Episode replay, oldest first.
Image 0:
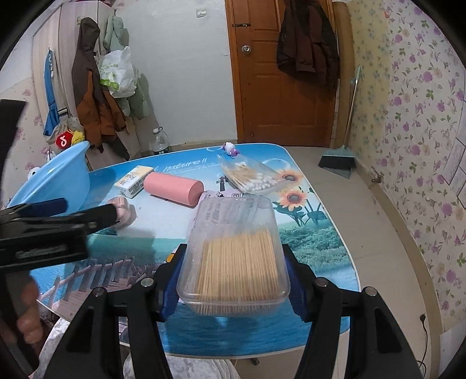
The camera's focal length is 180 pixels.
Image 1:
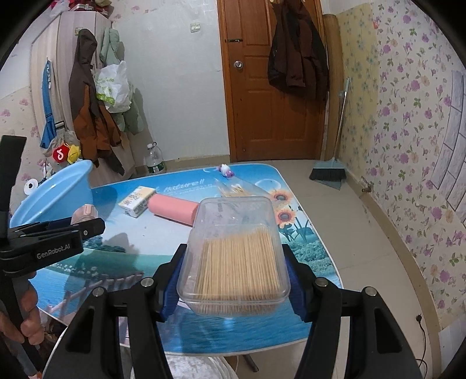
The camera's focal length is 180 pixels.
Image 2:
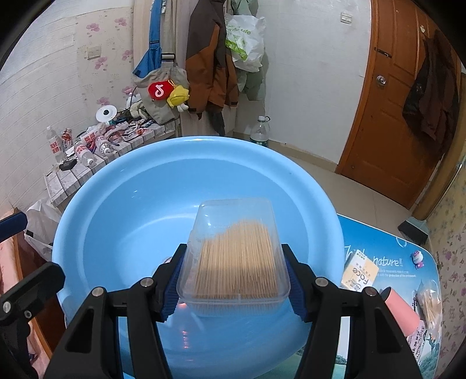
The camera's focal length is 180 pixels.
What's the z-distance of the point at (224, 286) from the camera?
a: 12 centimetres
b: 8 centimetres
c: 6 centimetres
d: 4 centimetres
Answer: b
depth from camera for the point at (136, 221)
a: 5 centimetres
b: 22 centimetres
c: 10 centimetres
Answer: b
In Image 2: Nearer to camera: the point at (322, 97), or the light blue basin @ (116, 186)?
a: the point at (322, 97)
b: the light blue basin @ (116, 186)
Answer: b
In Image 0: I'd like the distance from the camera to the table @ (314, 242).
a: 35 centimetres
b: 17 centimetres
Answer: b
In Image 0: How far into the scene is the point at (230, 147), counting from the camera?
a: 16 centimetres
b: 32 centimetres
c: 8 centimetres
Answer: b
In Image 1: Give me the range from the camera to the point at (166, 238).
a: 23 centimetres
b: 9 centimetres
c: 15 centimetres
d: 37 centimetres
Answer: a
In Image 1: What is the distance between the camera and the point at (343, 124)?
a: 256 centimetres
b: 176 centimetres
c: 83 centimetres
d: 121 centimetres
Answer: d
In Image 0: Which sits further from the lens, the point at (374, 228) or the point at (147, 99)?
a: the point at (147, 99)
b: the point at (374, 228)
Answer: a
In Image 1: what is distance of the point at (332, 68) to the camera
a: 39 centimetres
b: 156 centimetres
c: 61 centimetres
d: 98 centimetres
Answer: d
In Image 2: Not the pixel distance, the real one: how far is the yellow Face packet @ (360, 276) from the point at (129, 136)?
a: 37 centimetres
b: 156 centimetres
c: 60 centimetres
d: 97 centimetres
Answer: d
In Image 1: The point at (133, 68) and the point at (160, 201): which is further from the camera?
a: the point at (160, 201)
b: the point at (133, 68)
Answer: b
